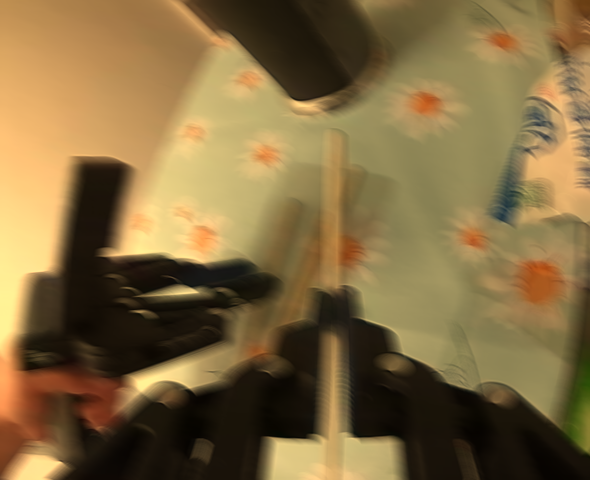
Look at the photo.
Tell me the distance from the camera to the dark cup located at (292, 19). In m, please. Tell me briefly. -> Close to 0.202m.
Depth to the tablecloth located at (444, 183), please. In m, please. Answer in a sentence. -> The depth is 0.211m.
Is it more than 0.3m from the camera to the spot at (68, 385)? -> no
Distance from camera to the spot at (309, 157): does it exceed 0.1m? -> yes
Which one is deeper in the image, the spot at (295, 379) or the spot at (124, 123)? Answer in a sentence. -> The spot at (124, 123) is the more distant one.
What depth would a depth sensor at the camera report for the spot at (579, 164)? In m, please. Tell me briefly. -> Around 0.132m.
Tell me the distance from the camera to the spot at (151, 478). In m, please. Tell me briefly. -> About 0.047m from the camera.
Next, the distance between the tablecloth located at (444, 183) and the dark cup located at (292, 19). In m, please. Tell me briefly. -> approx 0.160m
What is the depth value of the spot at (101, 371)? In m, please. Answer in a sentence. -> It's about 0.139m away.
